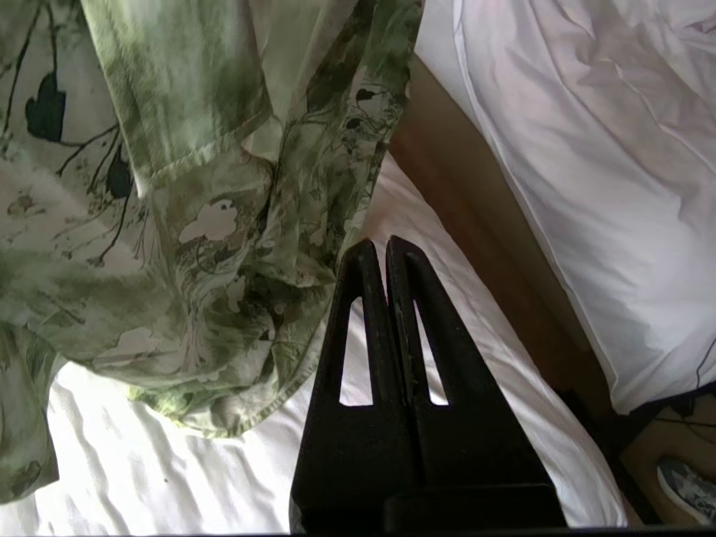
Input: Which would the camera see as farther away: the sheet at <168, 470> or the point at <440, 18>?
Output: the point at <440, 18>
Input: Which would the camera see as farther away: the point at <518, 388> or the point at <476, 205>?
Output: the point at <476, 205>
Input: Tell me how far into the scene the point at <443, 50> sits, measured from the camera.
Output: 1.34 metres
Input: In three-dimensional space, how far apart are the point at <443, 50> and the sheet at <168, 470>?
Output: 1.24 metres
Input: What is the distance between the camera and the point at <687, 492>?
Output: 1.34 metres
